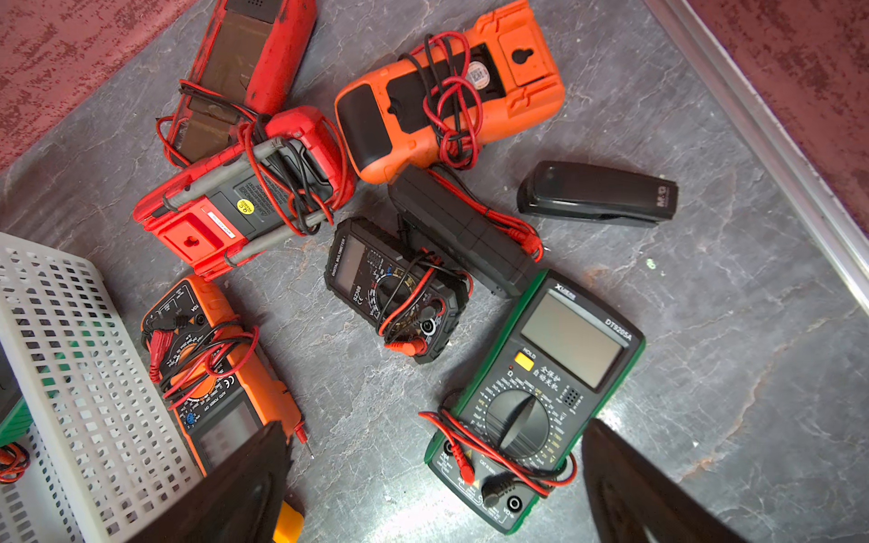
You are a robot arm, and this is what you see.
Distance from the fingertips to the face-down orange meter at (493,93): 223 mm.
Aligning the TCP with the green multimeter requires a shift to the right.
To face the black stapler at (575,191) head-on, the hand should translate 98 mm to the right and 37 mm up.
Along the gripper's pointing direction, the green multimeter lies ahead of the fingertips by 110 mm.
